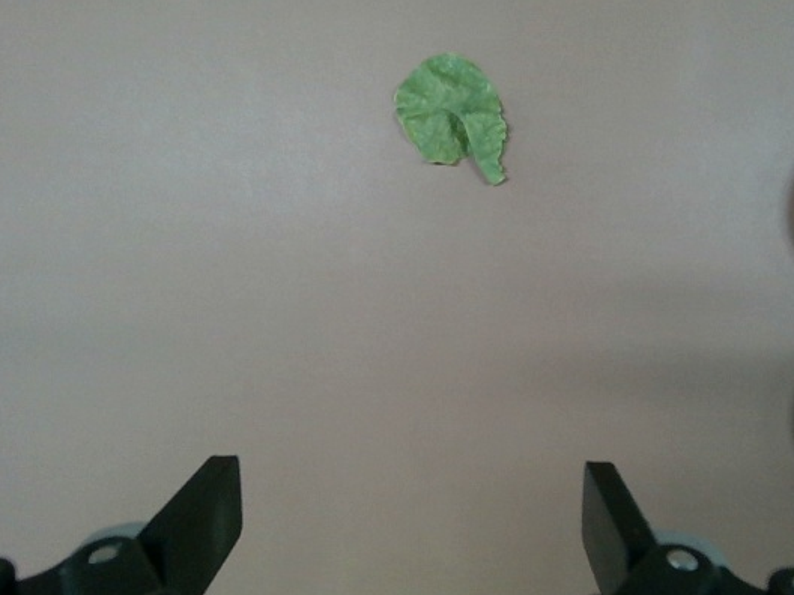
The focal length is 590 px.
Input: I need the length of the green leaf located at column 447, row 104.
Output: 14.8 centimetres
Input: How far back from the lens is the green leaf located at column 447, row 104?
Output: 61.0 centimetres
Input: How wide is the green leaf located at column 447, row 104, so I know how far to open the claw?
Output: 10.0 centimetres
